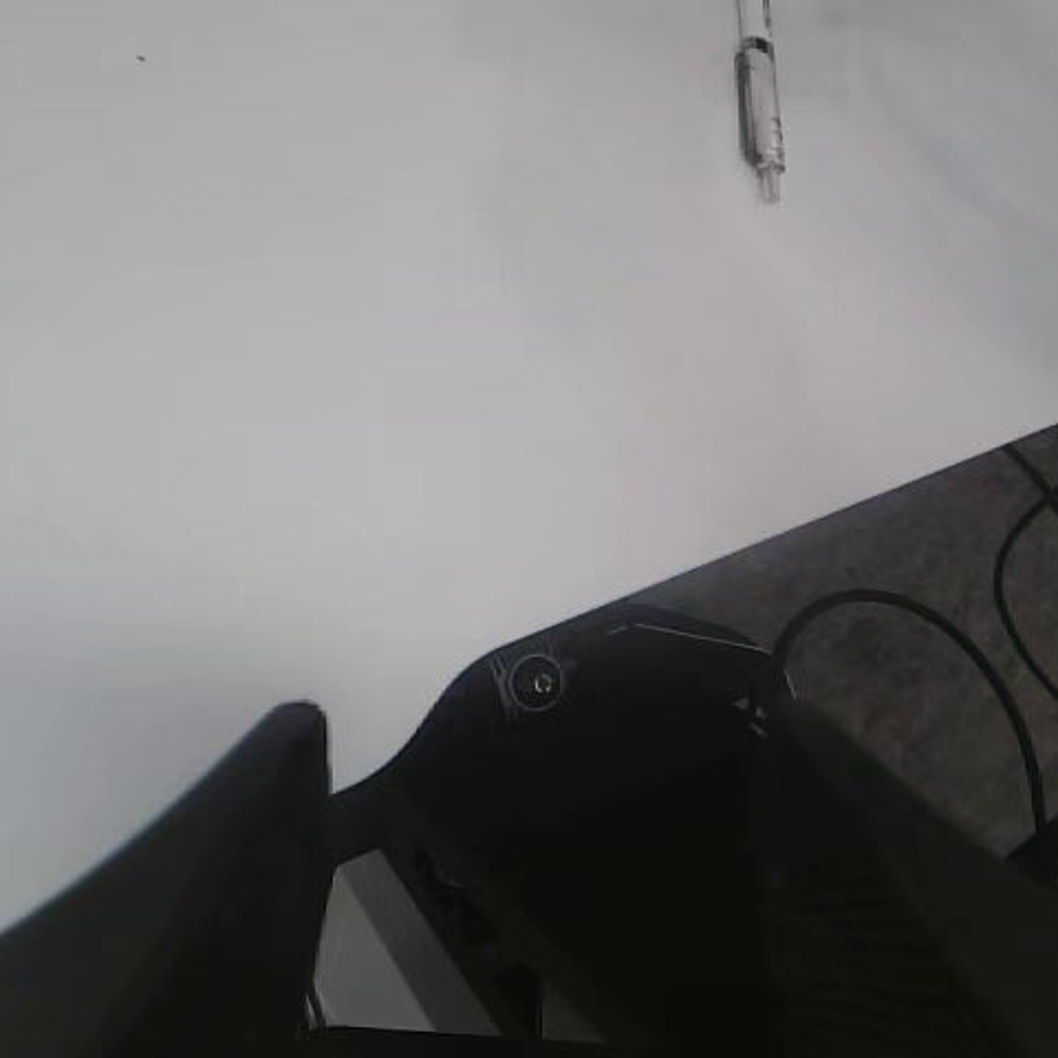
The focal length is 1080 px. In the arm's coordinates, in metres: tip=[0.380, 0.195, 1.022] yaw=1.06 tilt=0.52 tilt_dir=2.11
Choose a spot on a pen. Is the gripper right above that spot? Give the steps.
Pen: pixel (757, 82)
Where the gripper would land: (328, 640)
Offset right in the image ~ 0.161 m
Offset up in the image ~ 0.214 m
Image right, in the arm's axes = (cos(yaw), sin(yaw)) = (cos(1.06), sin(1.06)) = (0.489, 0.872)
Image up, in the arm's axes = (-sin(yaw), cos(yaw)) = (-0.872, 0.489)
Move = offset right * image right + offset up * image up = 0.161 * (0.489, 0.872) + 0.214 * (-0.872, 0.489) = (-0.108, 0.245) m
New position = tip + move = (0.380, 0.195) + (-0.108, 0.245) = (0.272, 0.440) m
Distance to move = sqrt((-0.108)**2 + 0.245**2) = 0.268 m
Lined up (within 0.02 m)? 0.268 >= 0.02, so no
